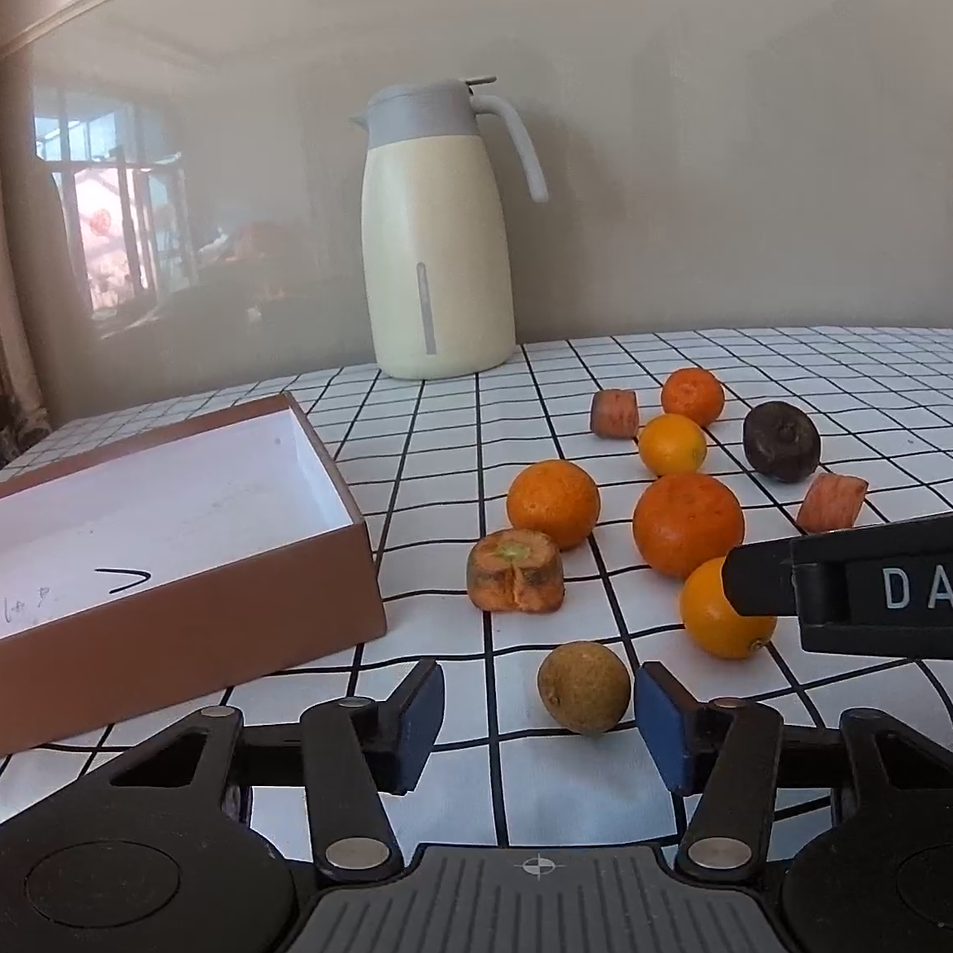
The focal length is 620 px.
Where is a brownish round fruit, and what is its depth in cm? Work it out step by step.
Location: (583, 685)
Opposite edges: (550, 652), (619, 721)
Size in the image = sqrt((619 - 550)**2 + (721 - 652)**2) = 98 px
Physical size ~ 2.7 cm
Depth = focal length * physical size / size in the image = 620 * 2.7 / 98 = 17.1 cm
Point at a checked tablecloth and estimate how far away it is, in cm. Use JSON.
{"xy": [912, 417], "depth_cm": 37.9}
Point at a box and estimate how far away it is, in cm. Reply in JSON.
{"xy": [126, 485], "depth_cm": 32.4}
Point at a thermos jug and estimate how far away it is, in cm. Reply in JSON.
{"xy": [440, 228], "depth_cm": 46.8}
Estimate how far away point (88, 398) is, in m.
0.619
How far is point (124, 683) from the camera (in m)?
0.173
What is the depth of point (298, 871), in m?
0.059
